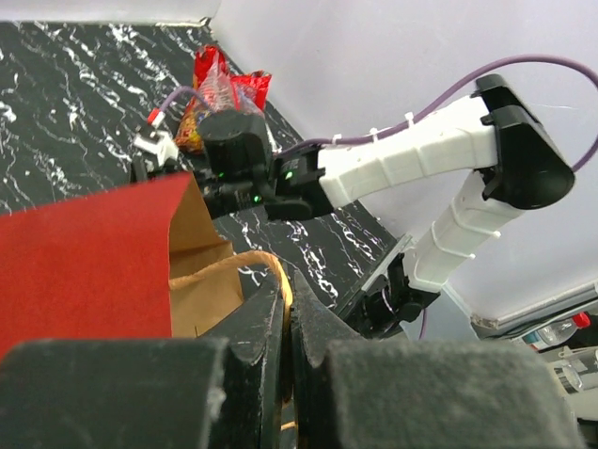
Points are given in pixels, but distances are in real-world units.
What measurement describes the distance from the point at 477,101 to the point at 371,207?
0.518 metres

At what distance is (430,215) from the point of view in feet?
2.766

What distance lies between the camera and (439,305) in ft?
2.660

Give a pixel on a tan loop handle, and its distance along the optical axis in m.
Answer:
[276,270], 0.136 m

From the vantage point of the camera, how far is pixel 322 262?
2.224 feet

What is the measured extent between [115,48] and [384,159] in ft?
1.947

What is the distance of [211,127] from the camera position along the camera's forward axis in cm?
38.3

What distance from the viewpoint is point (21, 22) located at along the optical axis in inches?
23.39

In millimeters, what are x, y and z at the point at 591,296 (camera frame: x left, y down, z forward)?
(-558, 138, 704)

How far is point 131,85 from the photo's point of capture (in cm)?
65.5

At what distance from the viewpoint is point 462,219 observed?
0.449 meters

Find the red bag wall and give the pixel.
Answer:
(92, 254)

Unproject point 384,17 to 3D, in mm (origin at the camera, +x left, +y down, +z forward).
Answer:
(-168, -408, 727)

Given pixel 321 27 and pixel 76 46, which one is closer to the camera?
pixel 76 46

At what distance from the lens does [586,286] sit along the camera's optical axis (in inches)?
28.22

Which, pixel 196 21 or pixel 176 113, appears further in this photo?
pixel 196 21

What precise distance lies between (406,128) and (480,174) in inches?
4.23

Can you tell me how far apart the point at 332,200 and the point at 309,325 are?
337 millimetres
